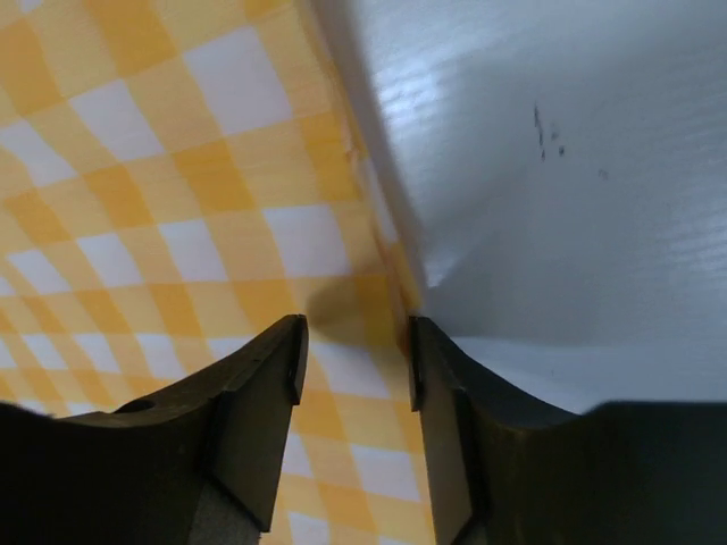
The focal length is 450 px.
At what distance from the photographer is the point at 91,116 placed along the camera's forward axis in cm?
14.8

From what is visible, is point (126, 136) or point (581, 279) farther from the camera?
point (126, 136)

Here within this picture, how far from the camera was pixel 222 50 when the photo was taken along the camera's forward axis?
0.386 feet

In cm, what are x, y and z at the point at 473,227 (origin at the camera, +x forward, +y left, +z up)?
(12.1, -2.7, 1.1)

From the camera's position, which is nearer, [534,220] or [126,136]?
[534,220]

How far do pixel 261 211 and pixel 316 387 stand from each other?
2.74 inches

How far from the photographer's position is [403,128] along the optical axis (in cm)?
11.4

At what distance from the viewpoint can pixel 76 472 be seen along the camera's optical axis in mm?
47

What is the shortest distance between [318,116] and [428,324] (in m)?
0.066

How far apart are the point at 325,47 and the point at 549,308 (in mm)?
91

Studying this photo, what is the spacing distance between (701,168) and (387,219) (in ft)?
0.243

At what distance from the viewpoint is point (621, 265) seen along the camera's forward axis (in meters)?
0.111

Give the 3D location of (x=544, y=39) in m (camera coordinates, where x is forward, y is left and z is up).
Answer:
(0.094, -0.036, 0.049)

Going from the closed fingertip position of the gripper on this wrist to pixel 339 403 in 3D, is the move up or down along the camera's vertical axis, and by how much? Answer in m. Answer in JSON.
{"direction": "down", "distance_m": 0.031}

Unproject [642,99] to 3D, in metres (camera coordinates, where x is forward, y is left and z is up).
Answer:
(0.093, -0.057, 0.036)

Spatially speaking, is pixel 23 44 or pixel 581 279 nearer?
pixel 581 279

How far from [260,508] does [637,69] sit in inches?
5.14

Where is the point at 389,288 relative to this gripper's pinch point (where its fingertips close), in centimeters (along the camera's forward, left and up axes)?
(-1.6, -1.0, 1.3)

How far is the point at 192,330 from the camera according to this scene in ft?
0.611

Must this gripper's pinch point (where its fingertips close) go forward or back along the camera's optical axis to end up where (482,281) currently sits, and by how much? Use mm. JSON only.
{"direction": "back", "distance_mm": 21}

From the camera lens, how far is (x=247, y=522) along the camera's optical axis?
9.8cm

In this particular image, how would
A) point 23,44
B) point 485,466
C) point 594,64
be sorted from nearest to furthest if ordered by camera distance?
point 485,466
point 594,64
point 23,44

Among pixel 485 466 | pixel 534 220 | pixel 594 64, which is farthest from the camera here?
pixel 534 220

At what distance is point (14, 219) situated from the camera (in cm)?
19.7

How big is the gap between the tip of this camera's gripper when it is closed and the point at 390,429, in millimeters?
43

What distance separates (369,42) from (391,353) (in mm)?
90

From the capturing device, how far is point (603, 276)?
4.50 inches
